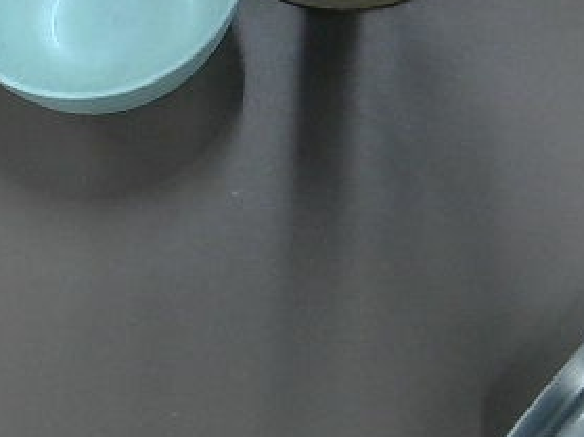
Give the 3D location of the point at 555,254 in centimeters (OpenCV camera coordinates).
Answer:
(11.0, 1.6, 42.7)

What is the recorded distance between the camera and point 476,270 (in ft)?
1.390

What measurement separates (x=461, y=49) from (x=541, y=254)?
0.100m

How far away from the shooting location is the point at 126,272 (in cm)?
42.2

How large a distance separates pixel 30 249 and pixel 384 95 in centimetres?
17.3

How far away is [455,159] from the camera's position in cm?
44.0

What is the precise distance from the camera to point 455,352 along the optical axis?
0.413 meters

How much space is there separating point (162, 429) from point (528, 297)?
0.163m

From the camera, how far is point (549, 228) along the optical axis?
430 mm

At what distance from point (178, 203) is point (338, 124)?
0.079 meters

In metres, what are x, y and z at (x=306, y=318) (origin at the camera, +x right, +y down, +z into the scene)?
(0.006, 0.043, 0.416)

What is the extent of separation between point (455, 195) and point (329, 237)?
5.7 cm

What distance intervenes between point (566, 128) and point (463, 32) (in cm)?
6.3

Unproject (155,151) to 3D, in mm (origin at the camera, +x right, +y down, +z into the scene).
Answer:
(-62, -31, 441)

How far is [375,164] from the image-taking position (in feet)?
1.441

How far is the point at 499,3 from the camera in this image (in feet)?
1.524

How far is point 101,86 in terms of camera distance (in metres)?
0.438

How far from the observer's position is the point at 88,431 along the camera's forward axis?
0.400 m
